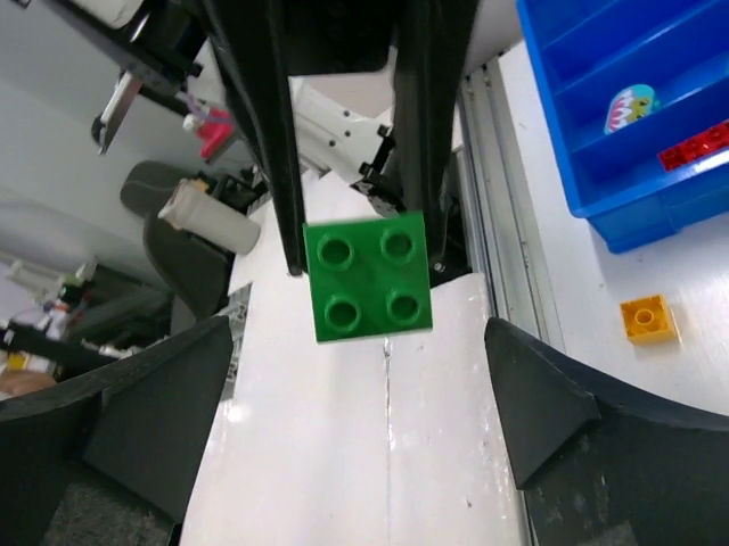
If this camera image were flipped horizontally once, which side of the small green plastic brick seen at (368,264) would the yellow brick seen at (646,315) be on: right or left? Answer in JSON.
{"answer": "left"}
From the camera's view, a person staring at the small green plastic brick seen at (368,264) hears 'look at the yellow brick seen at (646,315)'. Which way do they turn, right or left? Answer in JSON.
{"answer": "right"}
